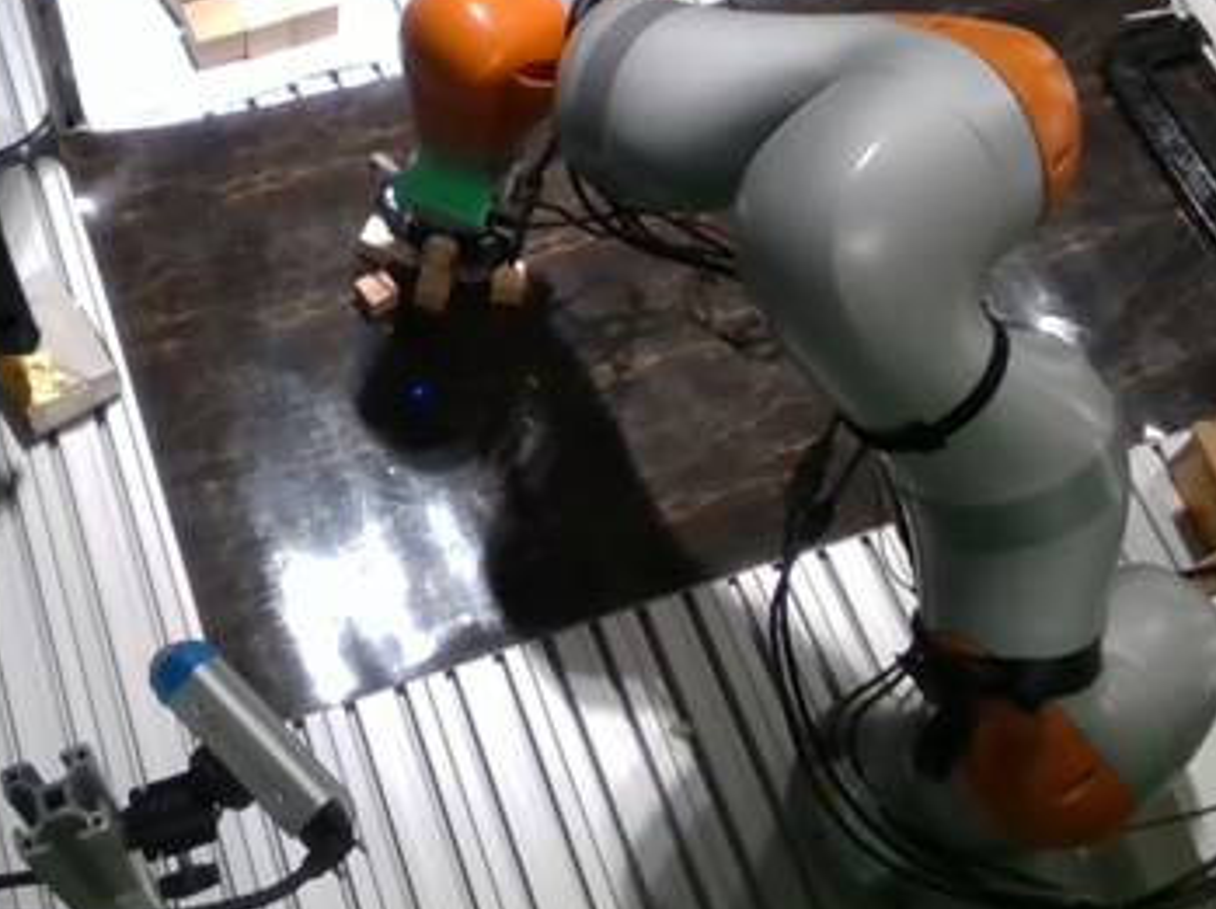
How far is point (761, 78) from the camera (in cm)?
93.4
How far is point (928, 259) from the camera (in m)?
0.814
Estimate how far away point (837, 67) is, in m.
0.907
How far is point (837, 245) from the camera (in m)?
0.805
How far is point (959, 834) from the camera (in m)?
0.988
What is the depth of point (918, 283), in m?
0.817
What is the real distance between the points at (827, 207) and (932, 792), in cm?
41.3
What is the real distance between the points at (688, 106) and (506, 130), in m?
0.240
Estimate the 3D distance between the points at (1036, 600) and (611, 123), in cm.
37.8
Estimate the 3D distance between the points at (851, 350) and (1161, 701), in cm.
32.7
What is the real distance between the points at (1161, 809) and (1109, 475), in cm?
22.1
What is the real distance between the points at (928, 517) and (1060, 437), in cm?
9.3
